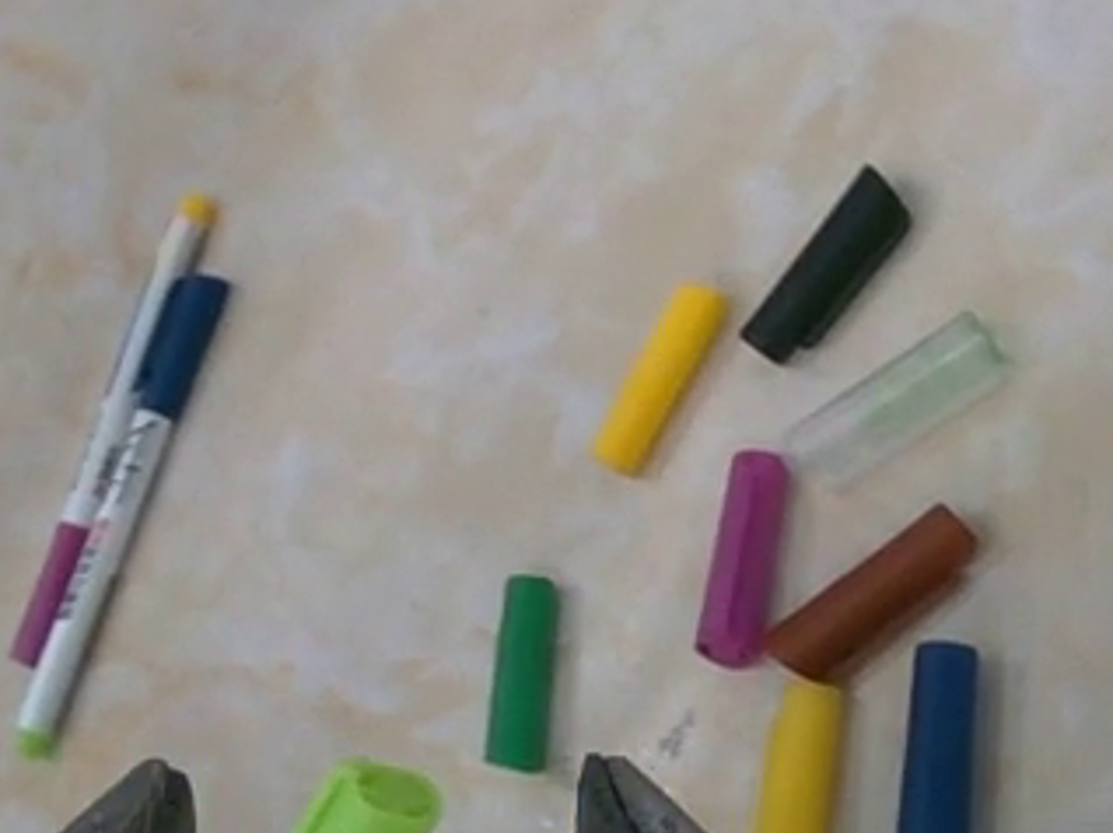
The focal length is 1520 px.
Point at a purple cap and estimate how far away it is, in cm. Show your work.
Location: (740, 575)
Endpoints: (726, 666), (766, 453)
Apparent span = sqrt((766 - 726)**2 + (666 - 453)**2) = 217 px
True span ~ 4.2 cm
Depth = focal length * true span / apparent span = 1520 * 4.2 / 217 = 29.4 cm
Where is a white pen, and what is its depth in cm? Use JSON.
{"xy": [194, 215], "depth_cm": 43.0}
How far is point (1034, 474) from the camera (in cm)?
27.1
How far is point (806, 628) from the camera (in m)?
0.278
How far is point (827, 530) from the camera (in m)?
0.293
